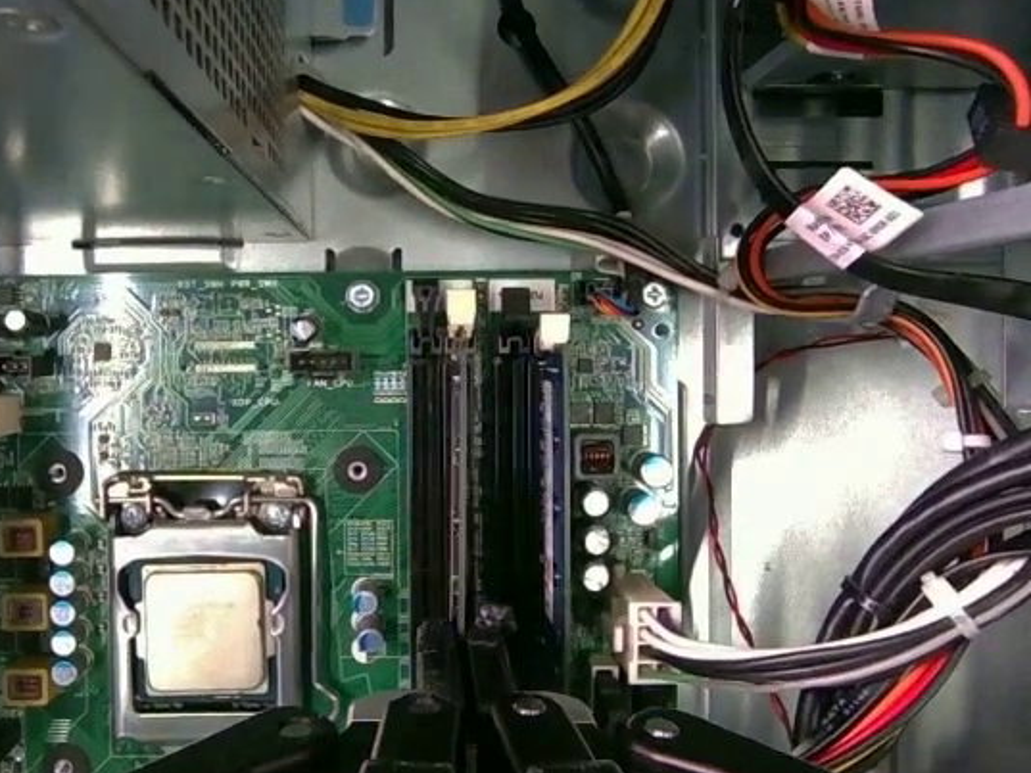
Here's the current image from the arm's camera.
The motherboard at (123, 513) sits 0.19 m from the camera.
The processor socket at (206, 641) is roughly 0.03 m across.
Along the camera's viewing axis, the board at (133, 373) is 0.19 m out.
